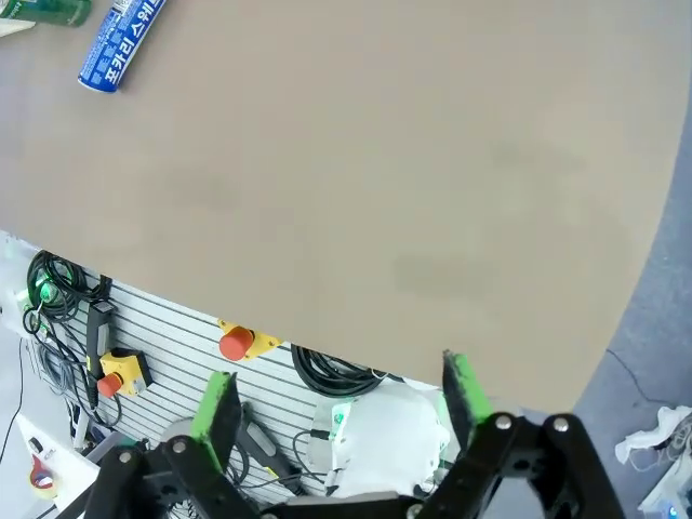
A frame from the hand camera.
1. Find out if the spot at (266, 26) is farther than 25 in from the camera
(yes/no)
No
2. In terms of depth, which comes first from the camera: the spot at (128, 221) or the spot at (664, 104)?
The spot at (664, 104)
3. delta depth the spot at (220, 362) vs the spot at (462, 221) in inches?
Around 11.3 in
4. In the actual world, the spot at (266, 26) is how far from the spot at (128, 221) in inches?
Around 10.6 in
